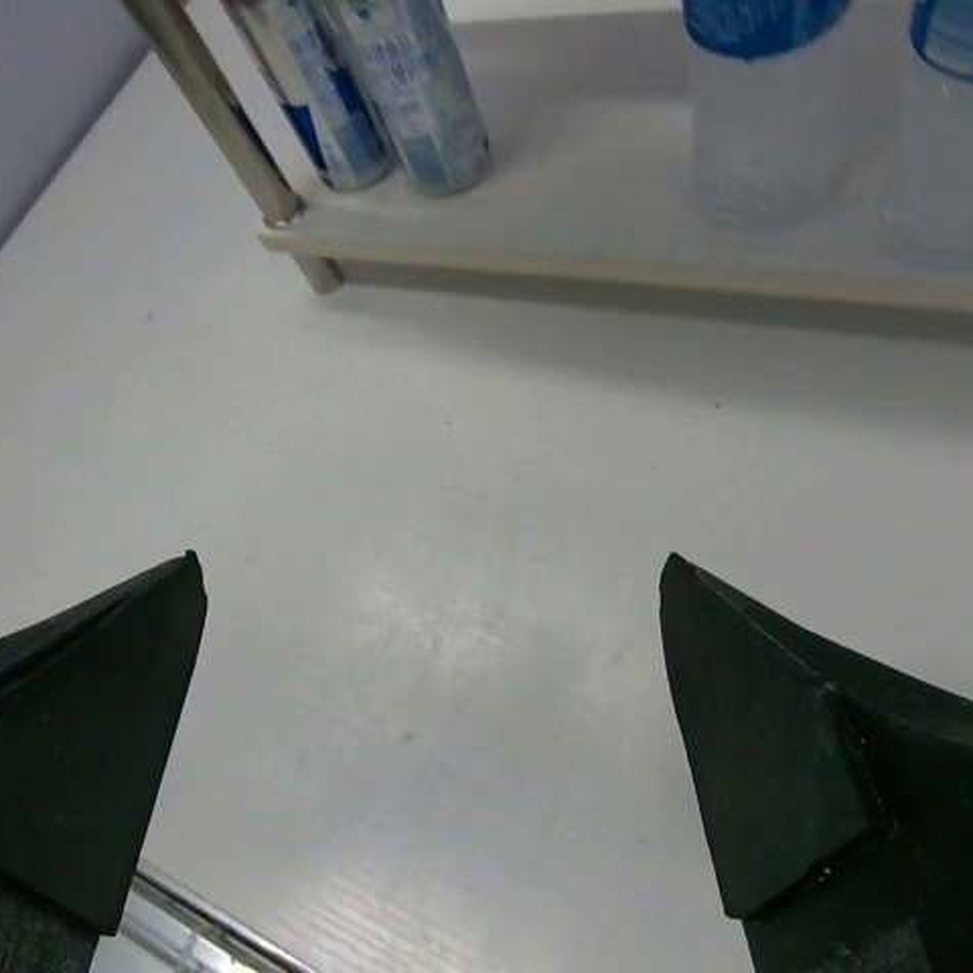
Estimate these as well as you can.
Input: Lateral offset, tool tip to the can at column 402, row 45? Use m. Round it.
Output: left by 0.02
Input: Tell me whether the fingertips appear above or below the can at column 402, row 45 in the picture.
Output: Below
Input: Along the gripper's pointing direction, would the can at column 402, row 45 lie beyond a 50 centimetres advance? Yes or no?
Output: No
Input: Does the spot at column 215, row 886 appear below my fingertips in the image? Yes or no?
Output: Yes
